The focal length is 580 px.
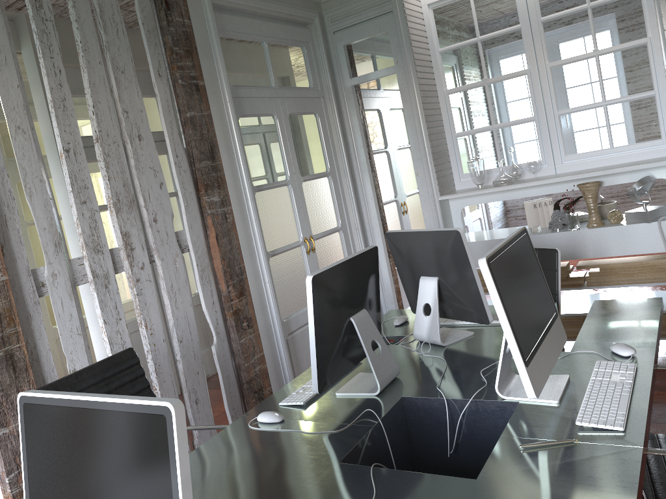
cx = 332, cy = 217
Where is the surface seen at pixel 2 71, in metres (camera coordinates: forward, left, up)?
(2.28, 1.31, 0.58)

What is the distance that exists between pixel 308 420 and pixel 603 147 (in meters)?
2.90

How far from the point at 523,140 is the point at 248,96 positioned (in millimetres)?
1962

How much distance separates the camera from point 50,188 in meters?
2.40

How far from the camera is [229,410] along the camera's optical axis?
3.08 metres

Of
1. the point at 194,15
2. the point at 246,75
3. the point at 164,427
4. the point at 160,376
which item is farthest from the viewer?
the point at 246,75

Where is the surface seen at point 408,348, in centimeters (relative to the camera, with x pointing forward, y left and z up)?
(245, -32, -56)

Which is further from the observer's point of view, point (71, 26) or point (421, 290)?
point (71, 26)

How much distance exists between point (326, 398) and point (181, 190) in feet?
4.68

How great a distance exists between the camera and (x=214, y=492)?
159 centimetres

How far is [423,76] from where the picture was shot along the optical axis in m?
4.13

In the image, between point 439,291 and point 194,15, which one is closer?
point 439,291

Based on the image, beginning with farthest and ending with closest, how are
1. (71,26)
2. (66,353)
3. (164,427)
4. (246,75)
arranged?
(71,26) → (246,75) → (66,353) → (164,427)

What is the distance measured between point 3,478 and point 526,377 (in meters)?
1.86

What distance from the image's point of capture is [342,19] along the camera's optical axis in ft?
13.9

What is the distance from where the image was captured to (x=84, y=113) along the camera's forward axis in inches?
207

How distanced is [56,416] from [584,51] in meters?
3.75

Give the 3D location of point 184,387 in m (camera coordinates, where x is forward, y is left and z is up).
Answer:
(2.85, 0.74, -0.84)

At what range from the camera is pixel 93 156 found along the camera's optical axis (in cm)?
431

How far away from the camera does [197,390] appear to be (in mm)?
2908

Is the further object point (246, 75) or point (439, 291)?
point (246, 75)

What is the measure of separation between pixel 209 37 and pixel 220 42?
0.58ft

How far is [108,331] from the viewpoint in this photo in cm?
253
